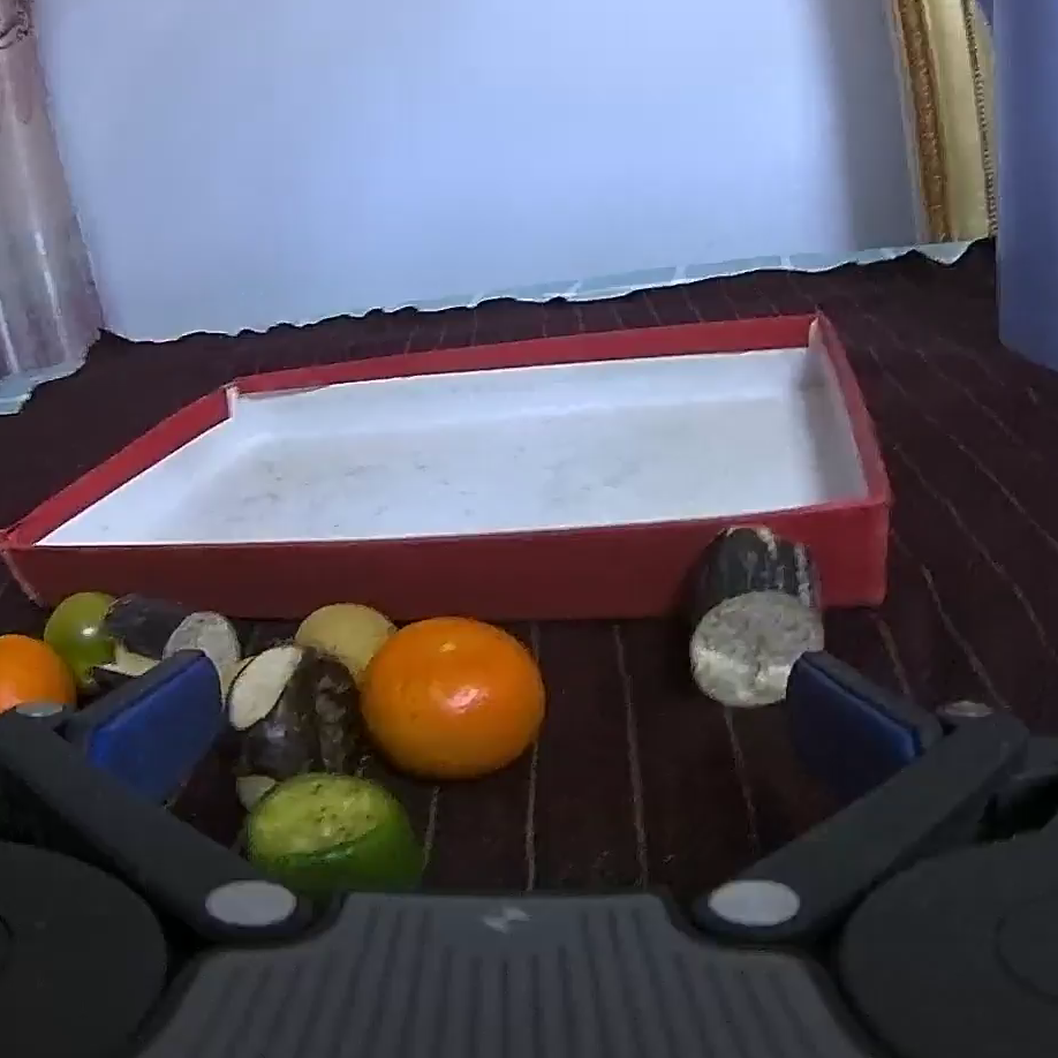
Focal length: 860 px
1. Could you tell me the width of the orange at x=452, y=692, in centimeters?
About 4.2 cm
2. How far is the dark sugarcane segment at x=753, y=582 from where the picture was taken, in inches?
About 7.5 in
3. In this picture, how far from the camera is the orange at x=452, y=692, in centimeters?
About 18.4 cm
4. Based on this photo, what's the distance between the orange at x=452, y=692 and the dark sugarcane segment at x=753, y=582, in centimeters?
About 7.3 cm
